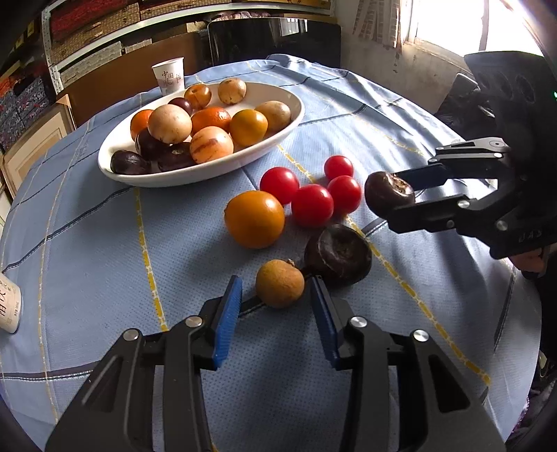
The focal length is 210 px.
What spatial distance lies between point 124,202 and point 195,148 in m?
0.097

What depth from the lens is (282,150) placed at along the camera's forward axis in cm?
21.8

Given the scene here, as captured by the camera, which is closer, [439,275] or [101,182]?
[439,275]

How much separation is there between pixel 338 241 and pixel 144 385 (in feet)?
0.406

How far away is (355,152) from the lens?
0.223m

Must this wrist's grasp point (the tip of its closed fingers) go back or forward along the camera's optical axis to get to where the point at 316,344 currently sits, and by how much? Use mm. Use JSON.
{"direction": "back", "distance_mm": 21}

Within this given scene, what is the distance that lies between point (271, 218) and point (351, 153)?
5.87 inches

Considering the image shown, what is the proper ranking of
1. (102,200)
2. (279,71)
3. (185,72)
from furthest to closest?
(185,72) → (279,71) → (102,200)

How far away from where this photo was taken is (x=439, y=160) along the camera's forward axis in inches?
4.92

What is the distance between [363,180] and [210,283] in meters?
0.165

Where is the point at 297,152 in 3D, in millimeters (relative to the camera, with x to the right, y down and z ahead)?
(23, -81, 216)

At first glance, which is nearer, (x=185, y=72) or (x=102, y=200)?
(x=102, y=200)

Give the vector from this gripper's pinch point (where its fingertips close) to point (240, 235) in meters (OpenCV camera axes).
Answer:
(-0.021, -0.031, 0.000)

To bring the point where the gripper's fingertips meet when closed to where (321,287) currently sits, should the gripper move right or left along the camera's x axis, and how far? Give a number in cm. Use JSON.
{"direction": "right", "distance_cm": 2.3}

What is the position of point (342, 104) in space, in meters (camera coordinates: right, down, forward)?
(0.114, -0.210, 0.306)

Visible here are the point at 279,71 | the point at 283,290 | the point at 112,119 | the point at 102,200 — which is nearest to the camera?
the point at 283,290

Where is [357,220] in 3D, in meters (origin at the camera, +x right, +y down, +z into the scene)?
(0.067, -0.007, 0.165)

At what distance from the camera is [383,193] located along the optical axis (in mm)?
119

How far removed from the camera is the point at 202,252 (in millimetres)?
147

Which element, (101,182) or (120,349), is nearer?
(120,349)

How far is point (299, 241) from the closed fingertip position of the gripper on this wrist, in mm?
38

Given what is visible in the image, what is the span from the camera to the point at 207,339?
7.0 cm

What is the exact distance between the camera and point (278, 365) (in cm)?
10.2

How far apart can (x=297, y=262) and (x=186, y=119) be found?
15.6cm

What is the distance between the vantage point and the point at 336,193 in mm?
154

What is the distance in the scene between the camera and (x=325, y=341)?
7.7 cm

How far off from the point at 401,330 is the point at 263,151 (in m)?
0.174
